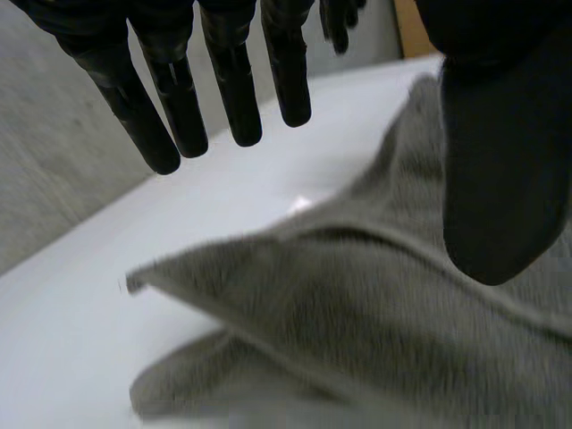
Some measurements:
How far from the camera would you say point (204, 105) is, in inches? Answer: roughly 30.6 in
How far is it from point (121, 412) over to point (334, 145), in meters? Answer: roughly 0.386 m
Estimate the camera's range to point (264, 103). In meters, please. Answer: roughly 0.894 m
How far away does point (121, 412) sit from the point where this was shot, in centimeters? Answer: roughly 23.8 cm
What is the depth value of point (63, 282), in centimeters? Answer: roughly 45.0 cm
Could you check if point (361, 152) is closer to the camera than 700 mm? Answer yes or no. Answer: yes
